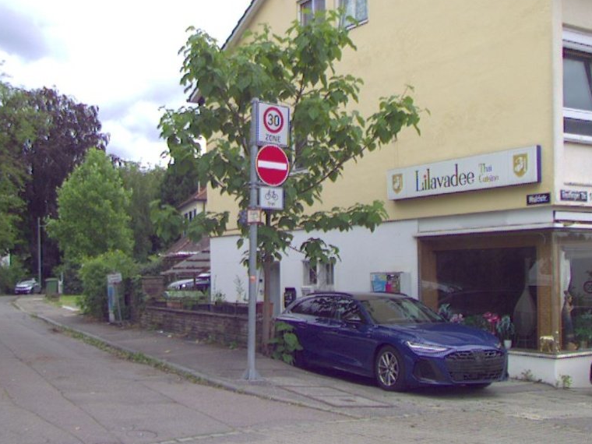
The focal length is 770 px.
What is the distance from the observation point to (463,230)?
15.1 metres

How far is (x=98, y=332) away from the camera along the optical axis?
18.1 metres

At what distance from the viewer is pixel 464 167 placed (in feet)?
48.6

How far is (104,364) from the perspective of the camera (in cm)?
1244

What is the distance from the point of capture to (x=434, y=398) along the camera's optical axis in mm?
10942

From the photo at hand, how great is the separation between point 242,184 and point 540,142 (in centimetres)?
510

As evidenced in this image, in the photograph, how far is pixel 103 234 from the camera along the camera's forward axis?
148 ft

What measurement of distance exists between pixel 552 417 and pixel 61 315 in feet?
57.9

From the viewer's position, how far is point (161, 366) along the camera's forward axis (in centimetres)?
1250

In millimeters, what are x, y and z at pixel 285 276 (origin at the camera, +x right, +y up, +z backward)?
(-302, -1326, -19556)

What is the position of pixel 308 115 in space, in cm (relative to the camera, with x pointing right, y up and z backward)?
(16, 165, -1285)

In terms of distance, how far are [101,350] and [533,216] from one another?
328 inches

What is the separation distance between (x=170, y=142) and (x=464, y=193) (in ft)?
18.5

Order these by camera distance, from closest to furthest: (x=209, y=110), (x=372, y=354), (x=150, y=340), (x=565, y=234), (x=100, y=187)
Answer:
(x=372, y=354), (x=209, y=110), (x=565, y=234), (x=150, y=340), (x=100, y=187)

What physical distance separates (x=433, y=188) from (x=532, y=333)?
3.17 m

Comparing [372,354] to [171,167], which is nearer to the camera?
[372,354]

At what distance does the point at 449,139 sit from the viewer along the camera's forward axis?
15.4 metres

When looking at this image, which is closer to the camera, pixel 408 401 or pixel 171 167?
pixel 408 401

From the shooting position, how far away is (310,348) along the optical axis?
13.9 m

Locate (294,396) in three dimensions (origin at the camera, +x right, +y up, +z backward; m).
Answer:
(-0.03, -2.13, -9.78)

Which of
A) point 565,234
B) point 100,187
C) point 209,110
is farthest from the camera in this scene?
point 100,187

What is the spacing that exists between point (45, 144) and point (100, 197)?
114ft

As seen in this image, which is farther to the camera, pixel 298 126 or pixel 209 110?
pixel 298 126
